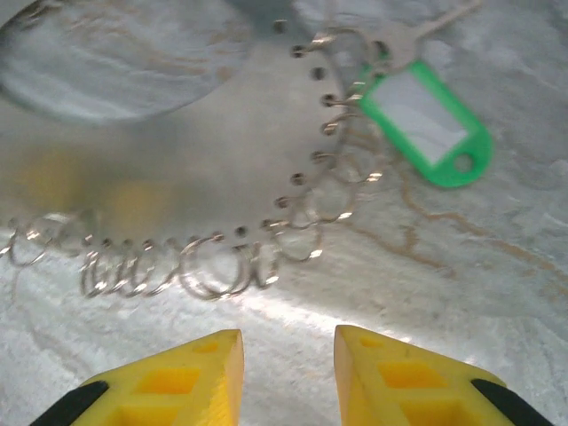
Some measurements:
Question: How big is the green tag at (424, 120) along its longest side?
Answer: 4.2 cm.

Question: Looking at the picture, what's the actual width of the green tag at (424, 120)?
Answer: 2.2 cm.

